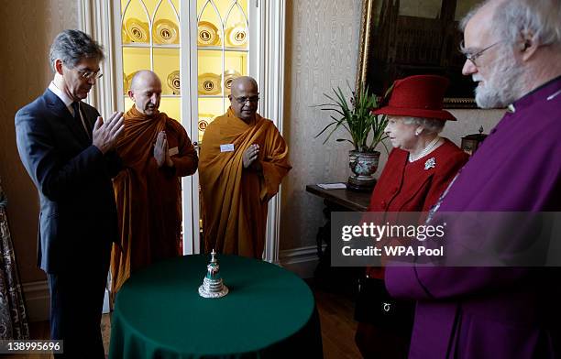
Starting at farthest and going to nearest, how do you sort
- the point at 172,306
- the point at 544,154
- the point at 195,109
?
1. the point at 195,109
2. the point at 172,306
3. the point at 544,154

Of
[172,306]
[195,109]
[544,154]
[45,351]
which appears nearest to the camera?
[544,154]

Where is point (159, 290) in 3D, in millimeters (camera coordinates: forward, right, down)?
(1670, -506, 467)

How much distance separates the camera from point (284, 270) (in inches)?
76.2

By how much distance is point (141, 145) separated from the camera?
7.54ft

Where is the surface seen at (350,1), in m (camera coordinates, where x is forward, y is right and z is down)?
(3.24, 0.57, -1.45)

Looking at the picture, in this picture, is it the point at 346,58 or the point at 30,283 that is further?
the point at 346,58

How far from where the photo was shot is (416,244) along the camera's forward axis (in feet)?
4.07

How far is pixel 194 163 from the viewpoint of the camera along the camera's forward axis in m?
2.49

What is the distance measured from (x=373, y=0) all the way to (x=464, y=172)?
8.57 feet

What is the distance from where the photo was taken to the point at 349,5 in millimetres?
3240

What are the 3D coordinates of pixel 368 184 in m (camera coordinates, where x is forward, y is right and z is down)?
(3.10, 0.69, 0.04)

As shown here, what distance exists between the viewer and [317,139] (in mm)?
3385

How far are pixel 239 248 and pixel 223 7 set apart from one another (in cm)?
181

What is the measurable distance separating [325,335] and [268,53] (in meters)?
2.10

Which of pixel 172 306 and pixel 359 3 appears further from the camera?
pixel 359 3

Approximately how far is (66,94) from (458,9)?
11.4ft

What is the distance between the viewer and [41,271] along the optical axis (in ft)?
8.87

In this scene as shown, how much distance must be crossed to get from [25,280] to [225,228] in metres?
1.40

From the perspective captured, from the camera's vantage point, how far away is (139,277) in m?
1.80

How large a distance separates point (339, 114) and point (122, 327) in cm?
248

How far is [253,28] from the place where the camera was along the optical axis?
3.08 metres

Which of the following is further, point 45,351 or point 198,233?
point 198,233
